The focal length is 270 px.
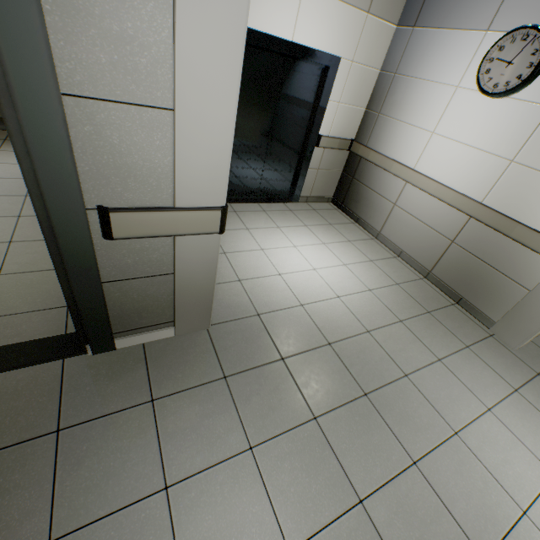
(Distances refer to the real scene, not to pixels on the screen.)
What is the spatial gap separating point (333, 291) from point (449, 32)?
3.32 m

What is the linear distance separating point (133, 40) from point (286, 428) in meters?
2.19

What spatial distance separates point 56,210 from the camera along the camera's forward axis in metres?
1.26

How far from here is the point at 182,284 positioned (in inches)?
74.2

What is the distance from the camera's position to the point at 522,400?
2.45 m

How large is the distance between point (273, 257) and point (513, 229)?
8.43 ft

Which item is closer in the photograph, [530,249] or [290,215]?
[530,249]

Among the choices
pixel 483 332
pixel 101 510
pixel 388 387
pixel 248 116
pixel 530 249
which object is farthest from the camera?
pixel 248 116

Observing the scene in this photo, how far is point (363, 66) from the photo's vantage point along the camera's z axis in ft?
12.6

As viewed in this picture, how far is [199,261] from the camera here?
1.82 meters

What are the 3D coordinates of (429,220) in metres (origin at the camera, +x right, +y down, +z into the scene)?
(2.15, -0.66, 3.62)

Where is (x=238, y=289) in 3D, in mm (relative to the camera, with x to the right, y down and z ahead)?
(-325, 204, 2777)

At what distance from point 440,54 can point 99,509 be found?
5.16 meters

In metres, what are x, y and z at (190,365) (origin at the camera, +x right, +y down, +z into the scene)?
(-0.60, 0.72, 2.02)

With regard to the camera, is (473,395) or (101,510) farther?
(473,395)

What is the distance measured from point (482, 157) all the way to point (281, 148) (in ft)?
8.49

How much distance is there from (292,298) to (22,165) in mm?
2266

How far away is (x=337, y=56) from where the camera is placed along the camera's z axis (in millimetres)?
3588

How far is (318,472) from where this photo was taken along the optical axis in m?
1.66

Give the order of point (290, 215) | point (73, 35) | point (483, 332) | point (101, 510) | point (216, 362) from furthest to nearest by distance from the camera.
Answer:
point (290, 215)
point (483, 332)
point (216, 362)
point (101, 510)
point (73, 35)

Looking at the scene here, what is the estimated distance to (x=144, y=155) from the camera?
1298 mm

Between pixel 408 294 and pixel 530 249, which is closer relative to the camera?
pixel 530 249

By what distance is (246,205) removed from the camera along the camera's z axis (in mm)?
4352
